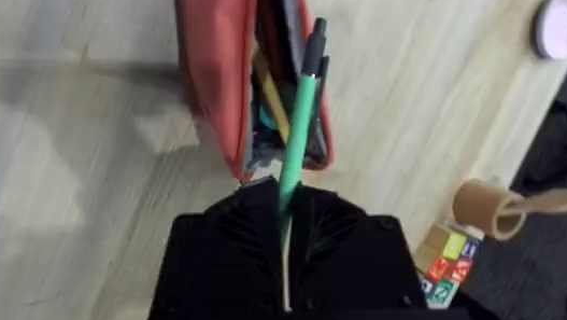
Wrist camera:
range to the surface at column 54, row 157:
0.293 m
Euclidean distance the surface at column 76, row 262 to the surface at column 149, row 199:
0.075 m
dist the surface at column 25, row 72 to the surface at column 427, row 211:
0.429 m
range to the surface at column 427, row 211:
0.481 m
